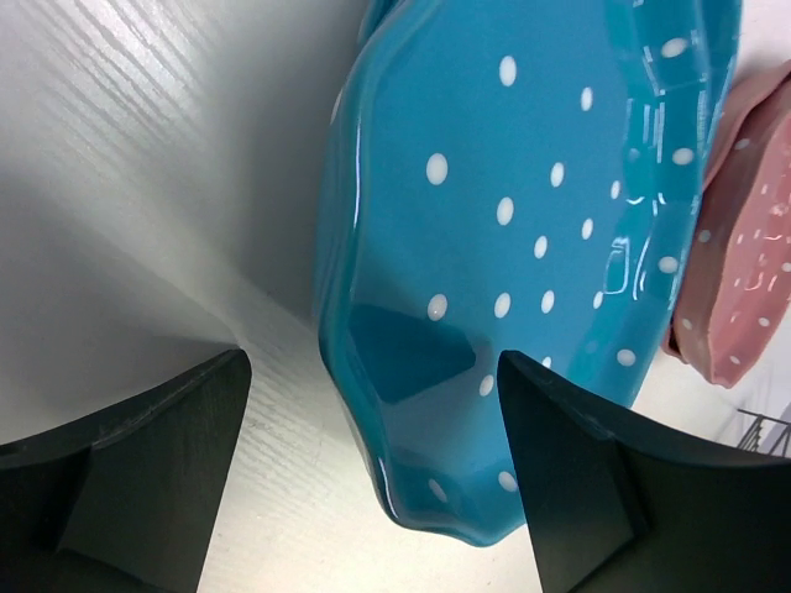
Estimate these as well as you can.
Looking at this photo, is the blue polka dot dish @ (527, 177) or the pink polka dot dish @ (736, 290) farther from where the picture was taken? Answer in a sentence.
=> Of the pair the blue polka dot dish @ (527, 177) and the pink polka dot dish @ (736, 290), the one farther out is the pink polka dot dish.
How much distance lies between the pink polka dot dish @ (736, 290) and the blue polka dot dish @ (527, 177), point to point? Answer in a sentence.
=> In the real scene, the pink polka dot dish @ (736, 290) and the blue polka dot dish @ (527, 177) are separated by 228 mm, point to point.
